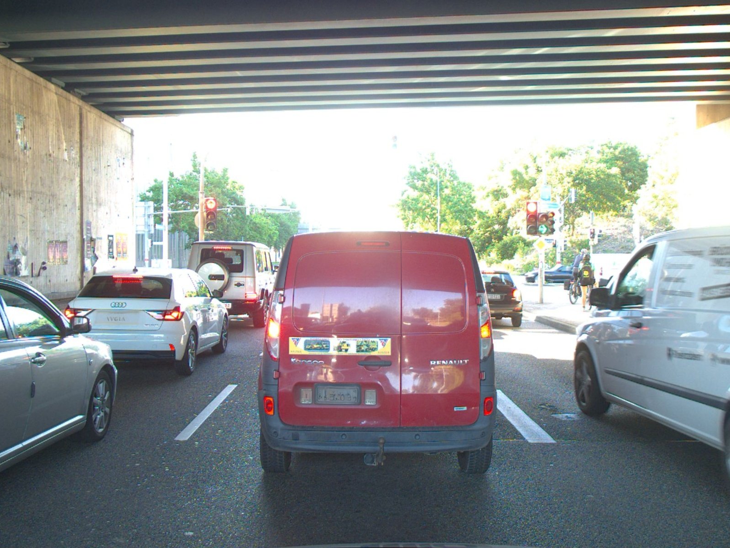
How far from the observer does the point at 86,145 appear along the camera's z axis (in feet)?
54.7

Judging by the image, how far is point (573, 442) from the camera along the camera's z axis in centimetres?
674

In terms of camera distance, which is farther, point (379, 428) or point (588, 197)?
point (588, 197)

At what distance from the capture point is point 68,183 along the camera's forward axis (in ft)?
51.3

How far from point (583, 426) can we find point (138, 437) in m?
4.22

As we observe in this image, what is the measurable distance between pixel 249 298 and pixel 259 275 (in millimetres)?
596

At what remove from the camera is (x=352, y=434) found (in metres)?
5.00

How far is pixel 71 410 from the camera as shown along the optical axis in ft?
18.9

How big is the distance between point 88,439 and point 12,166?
8546 mm

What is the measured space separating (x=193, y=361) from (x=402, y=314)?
19.1 ft

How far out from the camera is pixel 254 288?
17.1 m

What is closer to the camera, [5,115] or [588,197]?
[5,115]

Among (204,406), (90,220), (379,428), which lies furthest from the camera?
(90,220)

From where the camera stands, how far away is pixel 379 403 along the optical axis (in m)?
5.06

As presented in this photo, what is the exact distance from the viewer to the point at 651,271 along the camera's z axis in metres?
6.90

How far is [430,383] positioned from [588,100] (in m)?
15.0

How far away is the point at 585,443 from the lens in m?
6.65

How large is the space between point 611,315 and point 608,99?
1217 centimetres

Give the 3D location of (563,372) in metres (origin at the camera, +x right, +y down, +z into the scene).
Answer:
(2.92, 1.38, 10.78)

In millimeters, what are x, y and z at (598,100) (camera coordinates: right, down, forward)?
(5815, -4115, 18207)

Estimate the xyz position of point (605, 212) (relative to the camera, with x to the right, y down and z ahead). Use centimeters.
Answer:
(2417, -593, 7350)

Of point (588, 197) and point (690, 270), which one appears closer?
point (690, 270)

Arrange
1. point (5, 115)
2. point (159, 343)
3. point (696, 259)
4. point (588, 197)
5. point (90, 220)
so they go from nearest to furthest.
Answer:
point (696, 259), point (159, 343), point (5, 115), point (90, 220), point (588, 197)
